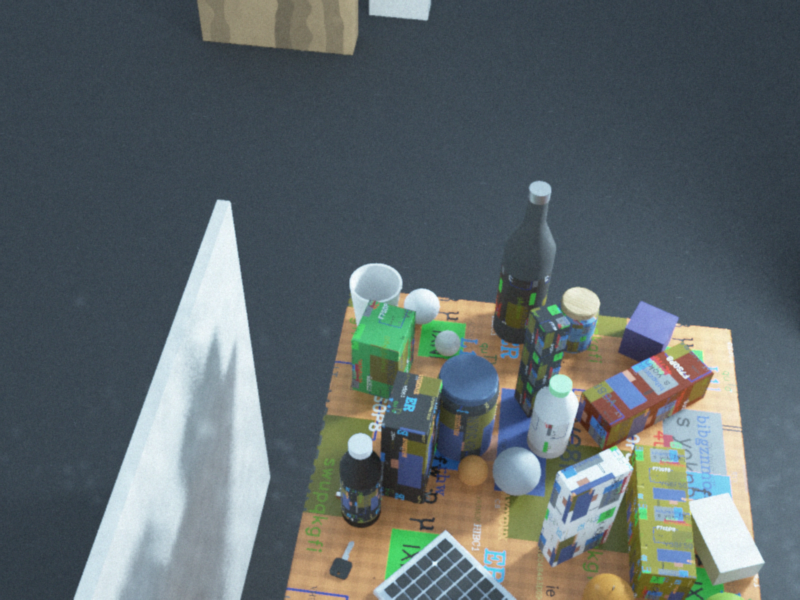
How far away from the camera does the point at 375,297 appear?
5.210 feet

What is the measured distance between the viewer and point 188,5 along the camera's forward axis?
3364 mm

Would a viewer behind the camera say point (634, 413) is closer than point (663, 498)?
No

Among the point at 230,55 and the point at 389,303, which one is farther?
the point at 230,55

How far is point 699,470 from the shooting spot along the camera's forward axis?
144.7 centimetres

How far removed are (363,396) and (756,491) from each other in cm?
110.9

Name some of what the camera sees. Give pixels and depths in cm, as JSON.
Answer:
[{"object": "key", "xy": [342, 564], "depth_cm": 133.5}, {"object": "ball", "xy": [473, 470], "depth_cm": 139.2}]

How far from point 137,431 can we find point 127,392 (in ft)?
3.570

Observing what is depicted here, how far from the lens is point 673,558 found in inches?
50.28

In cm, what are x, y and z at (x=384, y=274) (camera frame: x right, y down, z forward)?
(-2.4, -4.0, 155.2)

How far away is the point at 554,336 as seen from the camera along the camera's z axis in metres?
1.360

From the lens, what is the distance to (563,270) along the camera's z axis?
261.1cm

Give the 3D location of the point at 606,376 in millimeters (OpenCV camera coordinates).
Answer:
(321, 119, 1553)

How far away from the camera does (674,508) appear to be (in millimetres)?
1324

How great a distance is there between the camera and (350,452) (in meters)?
1.263

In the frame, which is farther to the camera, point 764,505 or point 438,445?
point 764,505

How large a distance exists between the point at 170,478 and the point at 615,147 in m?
1.938

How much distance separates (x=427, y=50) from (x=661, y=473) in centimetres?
215.6
